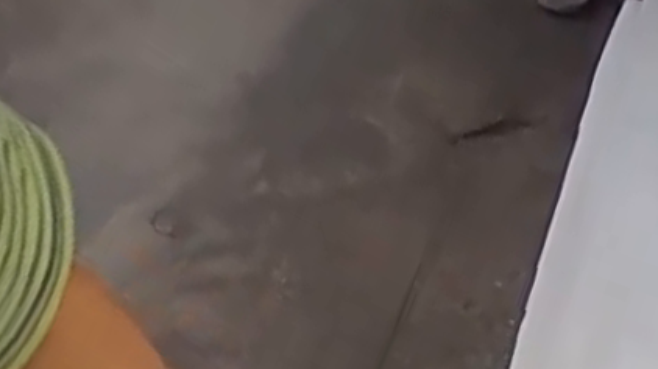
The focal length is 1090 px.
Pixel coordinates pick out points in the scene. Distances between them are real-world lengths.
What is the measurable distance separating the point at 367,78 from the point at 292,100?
19.6cm

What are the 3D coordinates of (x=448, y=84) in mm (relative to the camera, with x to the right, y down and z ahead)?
(188, -157, 1721)

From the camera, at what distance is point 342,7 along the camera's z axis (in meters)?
1.933

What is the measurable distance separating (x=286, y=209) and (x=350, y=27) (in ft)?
1.359

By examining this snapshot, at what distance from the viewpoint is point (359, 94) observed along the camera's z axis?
1807mm

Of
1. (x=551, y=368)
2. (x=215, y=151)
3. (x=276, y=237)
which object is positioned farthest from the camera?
(x=215, y=151)

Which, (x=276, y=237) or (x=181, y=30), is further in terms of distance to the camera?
(x=181, y=30)

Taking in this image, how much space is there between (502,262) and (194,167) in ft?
1.707

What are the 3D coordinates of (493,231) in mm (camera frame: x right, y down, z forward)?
(248, 70, 1635)

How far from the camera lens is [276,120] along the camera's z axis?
6.430 feet

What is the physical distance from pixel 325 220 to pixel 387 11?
44.7 centimetres

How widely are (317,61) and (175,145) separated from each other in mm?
276

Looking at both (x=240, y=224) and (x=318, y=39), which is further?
(x=318, y=39)

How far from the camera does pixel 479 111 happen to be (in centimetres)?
166.4

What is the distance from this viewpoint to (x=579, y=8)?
183.9 centimetres

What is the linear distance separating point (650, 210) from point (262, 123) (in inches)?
57.50

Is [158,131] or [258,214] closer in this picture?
[258,214]

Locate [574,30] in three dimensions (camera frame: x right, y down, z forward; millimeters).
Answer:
(398, -252, 1757)

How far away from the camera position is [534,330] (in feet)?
1.727

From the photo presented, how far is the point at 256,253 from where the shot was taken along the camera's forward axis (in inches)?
63.96

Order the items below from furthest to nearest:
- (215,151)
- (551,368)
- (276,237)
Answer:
(215,151), (276,237), (551,368)

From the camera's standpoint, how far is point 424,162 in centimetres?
172.4

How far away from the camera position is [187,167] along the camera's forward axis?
1795 mm
